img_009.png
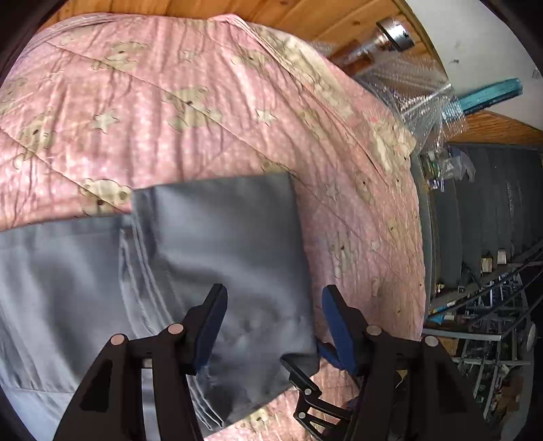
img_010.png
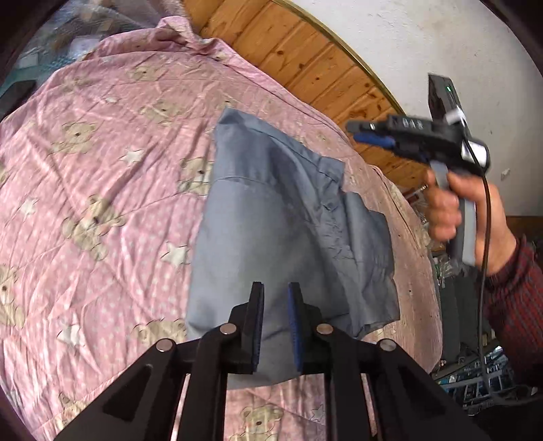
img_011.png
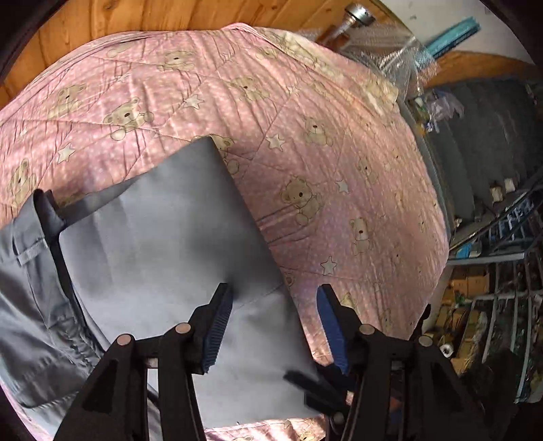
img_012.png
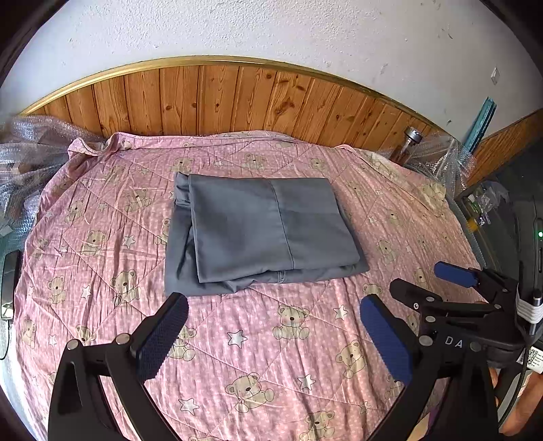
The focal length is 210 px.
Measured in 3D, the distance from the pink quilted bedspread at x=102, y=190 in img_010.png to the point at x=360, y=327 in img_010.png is 12.9 inches.
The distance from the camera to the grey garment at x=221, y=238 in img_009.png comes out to 5.8 inches.
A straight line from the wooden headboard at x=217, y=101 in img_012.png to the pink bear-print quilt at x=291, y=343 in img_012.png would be 20.5 inches long.
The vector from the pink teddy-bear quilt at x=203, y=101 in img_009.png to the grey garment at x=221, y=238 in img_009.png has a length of 4.6 inches.
